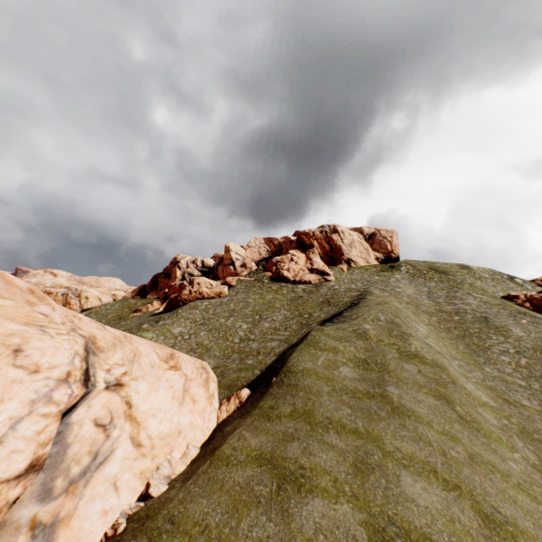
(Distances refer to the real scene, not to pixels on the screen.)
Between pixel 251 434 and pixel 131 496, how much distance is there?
4.89 meters

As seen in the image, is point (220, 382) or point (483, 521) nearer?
point (483, 521)

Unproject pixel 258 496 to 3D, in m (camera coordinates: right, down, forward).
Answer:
(-0.40, 7.41, 8.90)

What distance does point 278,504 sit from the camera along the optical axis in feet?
28.4

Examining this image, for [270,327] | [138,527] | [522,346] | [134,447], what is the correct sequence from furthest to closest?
1. [270,327]
2. [522,346]
3. [134,447]
4. [138,527]

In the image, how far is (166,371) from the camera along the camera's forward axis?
44.6ft

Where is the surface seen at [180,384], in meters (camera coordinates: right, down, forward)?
(-4.70, 5.89, 14.12)

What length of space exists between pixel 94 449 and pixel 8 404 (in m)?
3.89

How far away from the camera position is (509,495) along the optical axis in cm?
1024

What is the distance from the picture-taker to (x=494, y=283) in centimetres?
5391

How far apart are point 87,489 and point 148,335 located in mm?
27042

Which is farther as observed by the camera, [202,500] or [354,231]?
[354,231]

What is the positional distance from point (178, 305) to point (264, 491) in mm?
39849

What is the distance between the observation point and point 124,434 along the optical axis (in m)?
10.4

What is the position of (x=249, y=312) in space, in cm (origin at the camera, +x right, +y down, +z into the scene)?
(-330, 629, 4147)

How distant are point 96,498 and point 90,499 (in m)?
0.20

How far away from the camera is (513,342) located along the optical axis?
1061 inches

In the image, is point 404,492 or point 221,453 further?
point 221,453

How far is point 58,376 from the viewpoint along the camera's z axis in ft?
27.1

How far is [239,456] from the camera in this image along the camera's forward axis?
35.3 ft

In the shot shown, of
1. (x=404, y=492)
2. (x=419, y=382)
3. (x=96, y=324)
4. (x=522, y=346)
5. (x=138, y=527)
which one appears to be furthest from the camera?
(x=522, y=346)

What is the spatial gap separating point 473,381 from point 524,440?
5276 mm

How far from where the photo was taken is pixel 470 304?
130ft
